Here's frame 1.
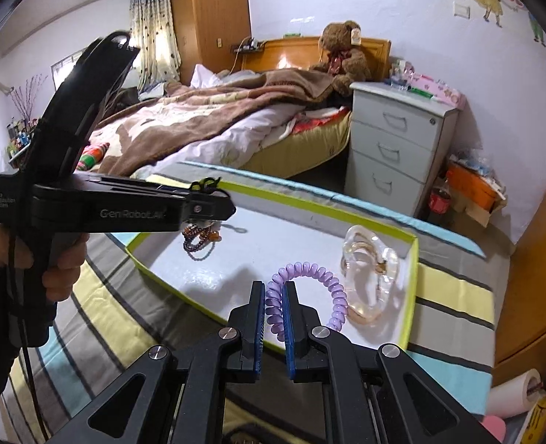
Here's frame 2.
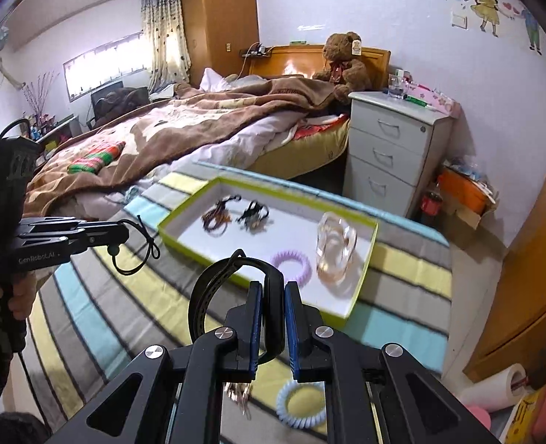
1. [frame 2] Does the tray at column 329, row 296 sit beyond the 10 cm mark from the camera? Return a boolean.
true
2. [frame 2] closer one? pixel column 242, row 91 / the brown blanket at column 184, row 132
the brown blanket at column 184, row 132
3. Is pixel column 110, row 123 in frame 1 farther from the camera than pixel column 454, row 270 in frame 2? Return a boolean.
true
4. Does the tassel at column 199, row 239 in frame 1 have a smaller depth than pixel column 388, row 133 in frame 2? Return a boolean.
true
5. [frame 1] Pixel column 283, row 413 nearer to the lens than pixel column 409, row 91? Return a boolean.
true
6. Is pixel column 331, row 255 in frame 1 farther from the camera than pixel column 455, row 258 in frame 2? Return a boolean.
false
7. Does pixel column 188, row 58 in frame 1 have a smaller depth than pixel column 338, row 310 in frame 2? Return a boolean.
false
